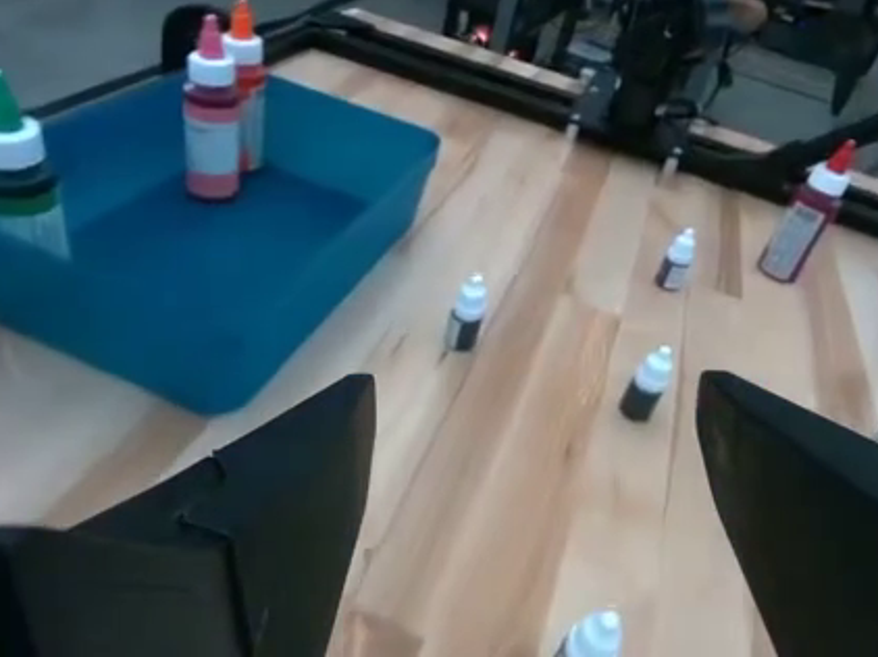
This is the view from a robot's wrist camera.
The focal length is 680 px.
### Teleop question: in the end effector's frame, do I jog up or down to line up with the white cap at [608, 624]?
down

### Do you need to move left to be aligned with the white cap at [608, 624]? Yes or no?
no

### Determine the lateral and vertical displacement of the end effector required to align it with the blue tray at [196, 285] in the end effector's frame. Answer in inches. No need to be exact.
7 to the left; 3 down

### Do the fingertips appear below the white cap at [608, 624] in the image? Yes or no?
no

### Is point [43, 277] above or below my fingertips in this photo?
above

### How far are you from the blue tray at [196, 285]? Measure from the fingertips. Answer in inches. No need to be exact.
13

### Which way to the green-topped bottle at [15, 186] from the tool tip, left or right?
left

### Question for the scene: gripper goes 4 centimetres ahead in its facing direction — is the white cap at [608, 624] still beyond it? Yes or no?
yes

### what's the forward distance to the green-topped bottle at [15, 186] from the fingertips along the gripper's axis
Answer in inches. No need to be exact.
8

